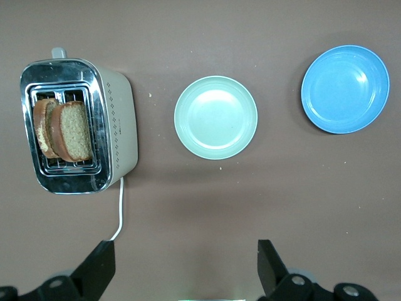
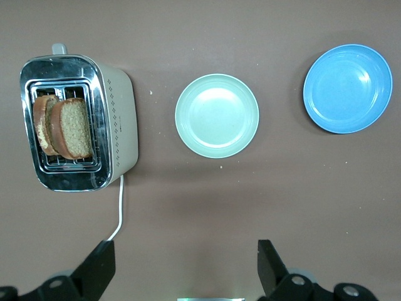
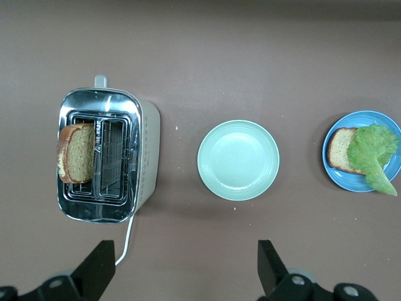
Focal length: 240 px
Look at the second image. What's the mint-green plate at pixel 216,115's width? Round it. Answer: approximately 0.20 m
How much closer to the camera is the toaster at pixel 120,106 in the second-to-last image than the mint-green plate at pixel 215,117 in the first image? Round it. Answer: 0.10 m
